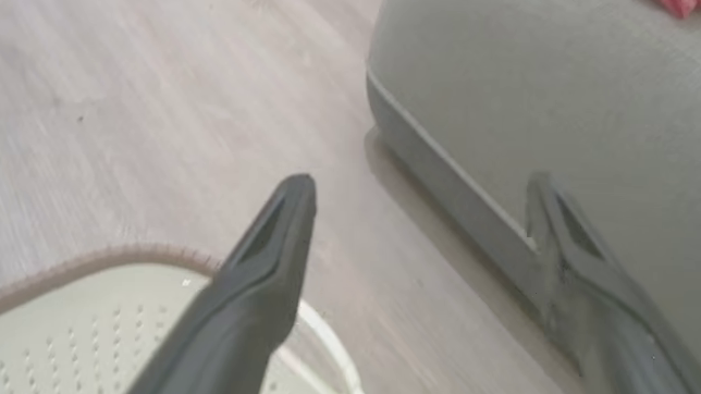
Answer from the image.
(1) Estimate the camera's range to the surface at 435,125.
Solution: That's 57.2 cm.
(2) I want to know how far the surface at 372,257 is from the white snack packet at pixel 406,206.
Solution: I don't see a white snack packet.
